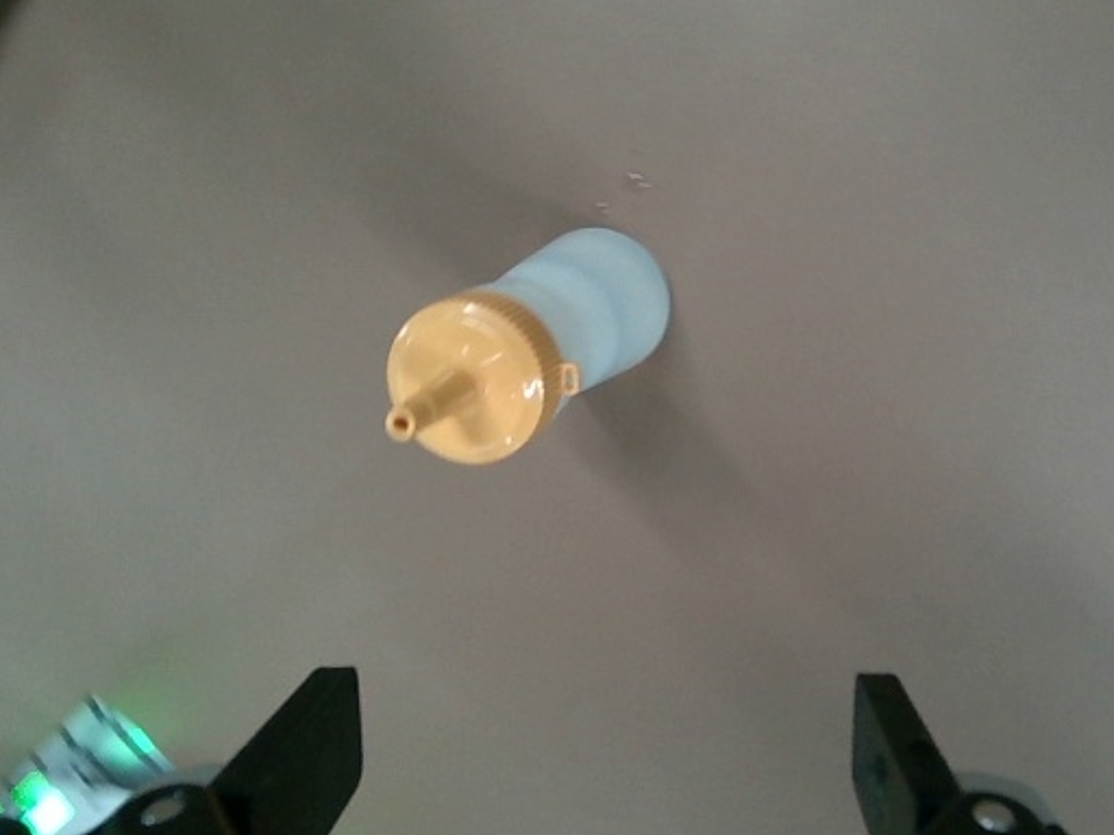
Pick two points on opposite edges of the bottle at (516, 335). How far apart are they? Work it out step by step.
Real span: about 4.8 cm
Endpoints: (490, 286), (556, 411)
Apparent span = sqrt((556 - 490)^2 + (411 - 286)^2) = 141 px
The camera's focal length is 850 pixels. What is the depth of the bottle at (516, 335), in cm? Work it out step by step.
Distance from the camera = focal length * real span / apparent span = 850 * 4.8 / 141 = 28.9 cm
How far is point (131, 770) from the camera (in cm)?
56.3
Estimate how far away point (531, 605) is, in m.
0.460
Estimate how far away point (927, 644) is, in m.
0.415
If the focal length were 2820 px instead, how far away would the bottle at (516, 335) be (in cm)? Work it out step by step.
Distance from the camera = focal length * real span / apparent span = 2820 * 4.8 / 141 = 96.0 cm
